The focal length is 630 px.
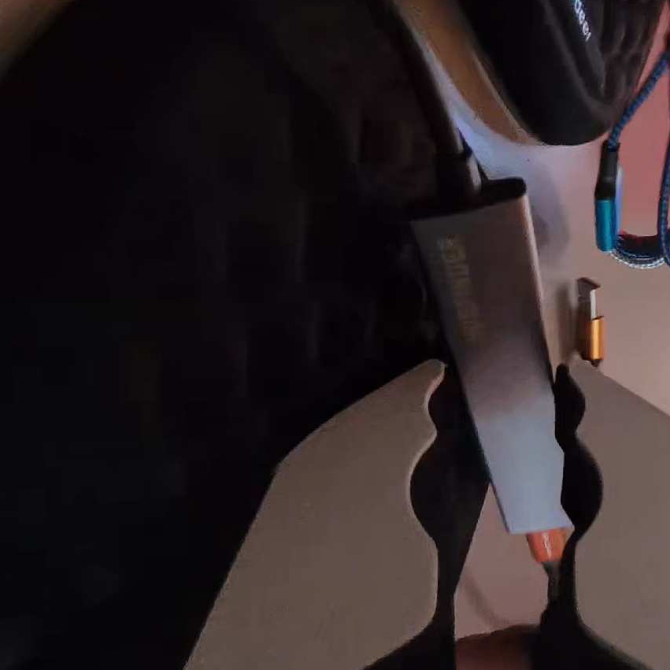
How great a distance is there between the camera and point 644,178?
0.281 m

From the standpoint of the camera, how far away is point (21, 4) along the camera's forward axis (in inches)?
3.80

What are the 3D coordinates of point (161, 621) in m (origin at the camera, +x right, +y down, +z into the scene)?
(-0.018, 0.033, 0.077)

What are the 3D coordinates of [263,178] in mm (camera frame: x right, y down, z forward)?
(-8, -22, 104)

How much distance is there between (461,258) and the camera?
12.0 centimetres

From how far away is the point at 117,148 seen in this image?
90 millimetres

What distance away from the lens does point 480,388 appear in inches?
5.16

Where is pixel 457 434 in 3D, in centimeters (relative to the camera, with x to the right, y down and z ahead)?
(3.1, 2.5, 14.8)

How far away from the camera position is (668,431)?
0.302ft

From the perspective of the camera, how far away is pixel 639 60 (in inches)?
8.08

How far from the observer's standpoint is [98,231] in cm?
8.8

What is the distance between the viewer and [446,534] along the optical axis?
0.485 ft
